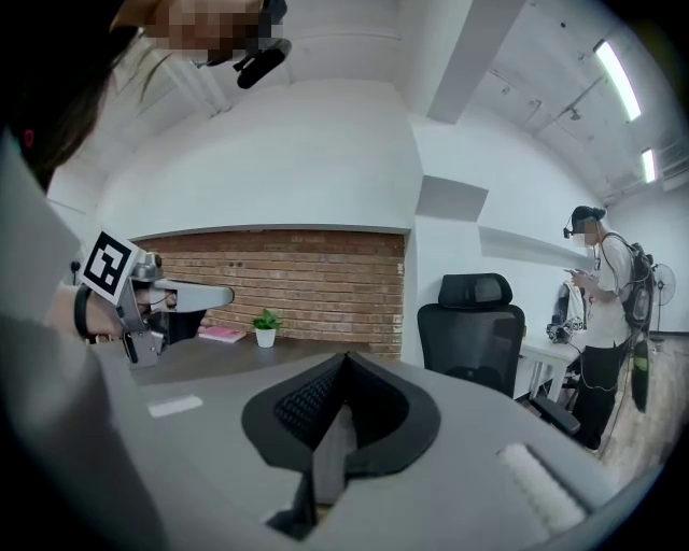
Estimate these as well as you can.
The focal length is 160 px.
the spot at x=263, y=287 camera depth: 94.6 centimeters.
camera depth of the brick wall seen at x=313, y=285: 94.6 centimeters.
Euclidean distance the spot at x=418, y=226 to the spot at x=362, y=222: 29.5 centimeters.
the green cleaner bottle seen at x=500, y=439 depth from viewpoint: Can't see any green cleaner bottle.
